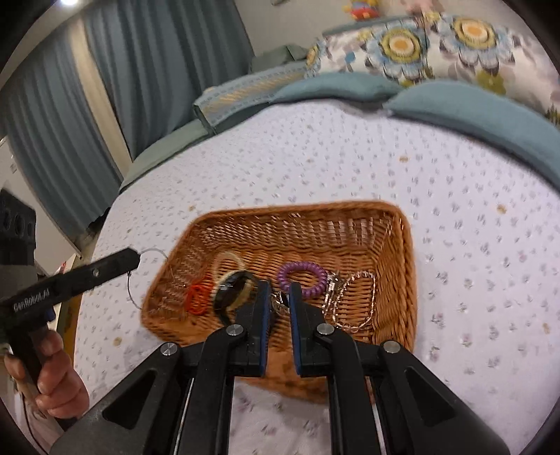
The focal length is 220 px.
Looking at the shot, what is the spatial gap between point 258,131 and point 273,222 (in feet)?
1.999

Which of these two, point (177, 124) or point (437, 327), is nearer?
point (437, 327)

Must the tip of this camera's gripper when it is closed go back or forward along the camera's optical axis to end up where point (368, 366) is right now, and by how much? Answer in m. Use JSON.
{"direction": "back", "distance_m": 0.067}

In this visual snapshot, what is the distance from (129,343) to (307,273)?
289 millimetres

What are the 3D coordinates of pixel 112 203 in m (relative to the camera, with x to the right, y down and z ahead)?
(-1.761, -0.315, 1.758)

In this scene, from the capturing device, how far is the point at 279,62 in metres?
1.310

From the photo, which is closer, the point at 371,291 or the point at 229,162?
the point at 371,291

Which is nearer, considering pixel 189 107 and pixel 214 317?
pixel 214 317

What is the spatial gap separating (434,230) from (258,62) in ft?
6.963

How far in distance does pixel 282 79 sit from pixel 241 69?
1277 mm

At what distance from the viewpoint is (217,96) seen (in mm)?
910

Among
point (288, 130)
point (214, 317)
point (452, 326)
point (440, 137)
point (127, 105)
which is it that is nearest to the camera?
point (452, 326)

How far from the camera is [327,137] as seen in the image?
0.543 m

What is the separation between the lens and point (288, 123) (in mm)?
685

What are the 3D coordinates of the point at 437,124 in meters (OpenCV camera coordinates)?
(0.411, -0.282, 0.391)

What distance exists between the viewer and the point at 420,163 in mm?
340

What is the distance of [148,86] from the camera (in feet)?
4.726

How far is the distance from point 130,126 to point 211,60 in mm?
1046

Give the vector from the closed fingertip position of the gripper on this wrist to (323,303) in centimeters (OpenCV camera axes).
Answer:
(4.2, 3.1, 6.9)

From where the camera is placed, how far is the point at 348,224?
230mm

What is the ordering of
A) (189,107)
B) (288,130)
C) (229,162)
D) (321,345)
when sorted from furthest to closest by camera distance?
(189,107), (288,130), (229,162), (321,345)

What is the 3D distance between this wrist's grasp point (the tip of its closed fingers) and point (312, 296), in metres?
0.082

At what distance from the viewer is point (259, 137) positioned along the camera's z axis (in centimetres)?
68.5

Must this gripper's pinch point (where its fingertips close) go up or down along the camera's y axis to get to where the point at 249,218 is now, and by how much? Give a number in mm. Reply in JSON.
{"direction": "up", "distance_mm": 55}

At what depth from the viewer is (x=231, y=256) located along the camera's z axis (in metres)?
0.251

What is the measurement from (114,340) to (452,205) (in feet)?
1.926

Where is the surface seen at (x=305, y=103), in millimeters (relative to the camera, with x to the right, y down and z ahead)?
(110, -549, 784)
